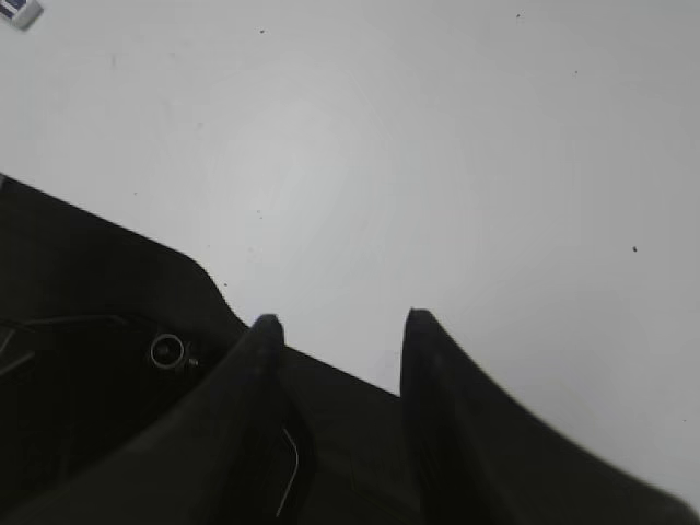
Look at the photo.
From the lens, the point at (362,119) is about 33.4 centimetres away.
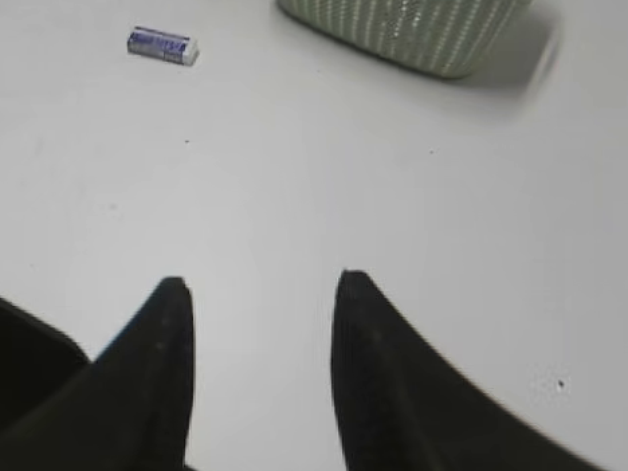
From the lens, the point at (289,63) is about 48.3 centimetres away.
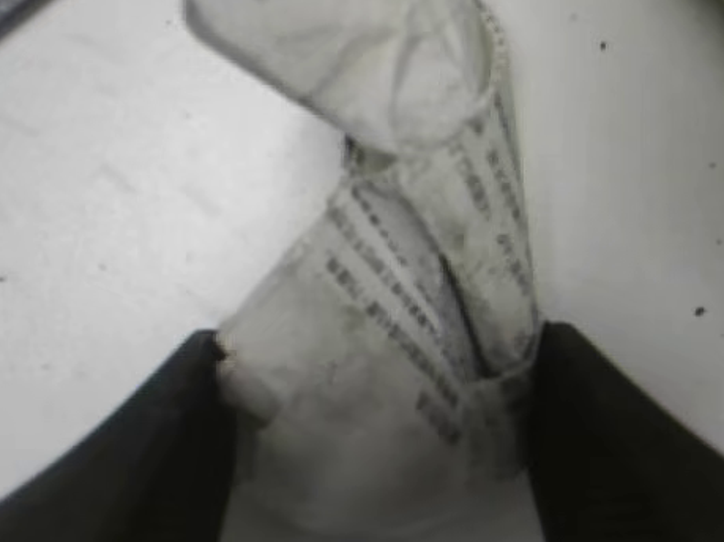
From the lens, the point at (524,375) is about 10.1 centimetres away.
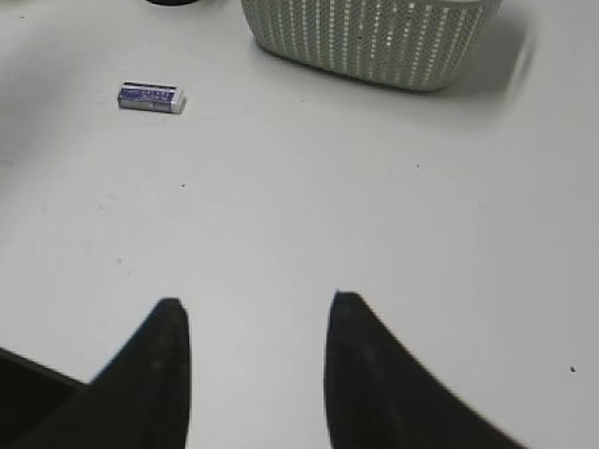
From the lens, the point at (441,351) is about 36.6 centimetres away.
